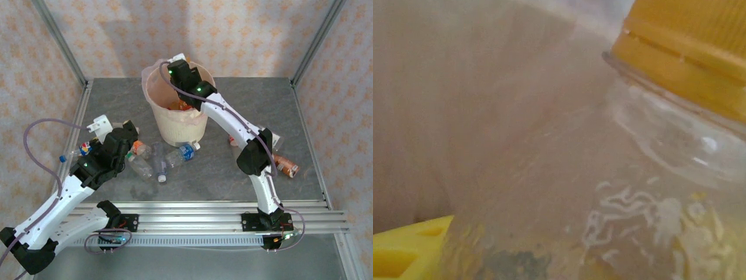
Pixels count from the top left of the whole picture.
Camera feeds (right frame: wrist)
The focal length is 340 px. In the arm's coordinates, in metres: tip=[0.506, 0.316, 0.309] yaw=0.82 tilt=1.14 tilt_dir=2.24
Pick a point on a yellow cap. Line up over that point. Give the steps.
Yellow cap: at (725, 39)
Spot straight below the gripper: (573, 225)
Gap right in the picture ≈ 0.011 m
Gap up in the picture ≈ 0.018 m
Picture right, in the arm's axes = (cos(yaw), sin(yaw)) = (cos(0.82), sin(0.82)) = (0.682, 0.731)
Picture up, in the arm's axes = (-sin(yaw), cos(yaw)) = (-0.731, 0.682)
Move = gap right · picture right + gap up · picture up = 0.011 · (0.682, 0.731) + 0.018 · (-0.731, 0.682) = (-0.006, 0.020) m
New position = tip + move = (0.506, 0.316) + (-0.006, 0.020) = (0.500, 0.336) m
Distance to move = √((-0.006)² + 0.020²) = 0.021 m
Lined up to begin with (within 0.02 m)? 0.021 ≥ 0.02, so no
